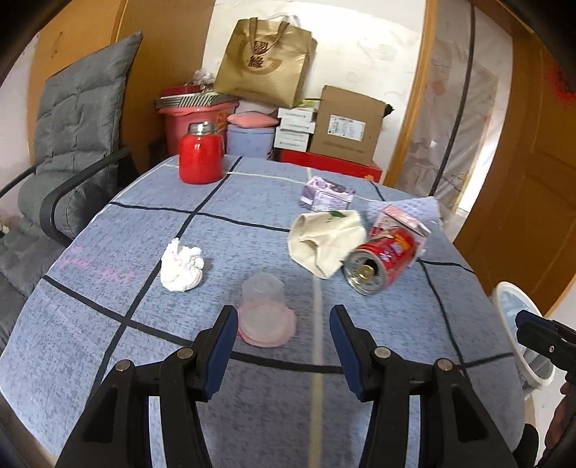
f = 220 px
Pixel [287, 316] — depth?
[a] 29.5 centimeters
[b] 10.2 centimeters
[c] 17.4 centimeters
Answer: c
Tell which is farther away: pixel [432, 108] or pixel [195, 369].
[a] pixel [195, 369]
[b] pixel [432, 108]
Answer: b
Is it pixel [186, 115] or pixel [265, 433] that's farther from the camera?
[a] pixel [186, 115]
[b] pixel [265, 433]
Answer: a
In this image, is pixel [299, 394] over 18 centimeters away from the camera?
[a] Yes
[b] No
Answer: b
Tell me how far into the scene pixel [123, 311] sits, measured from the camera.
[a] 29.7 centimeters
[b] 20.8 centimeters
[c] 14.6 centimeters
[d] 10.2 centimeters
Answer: c
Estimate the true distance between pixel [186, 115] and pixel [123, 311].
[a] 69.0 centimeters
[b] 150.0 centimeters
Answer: a
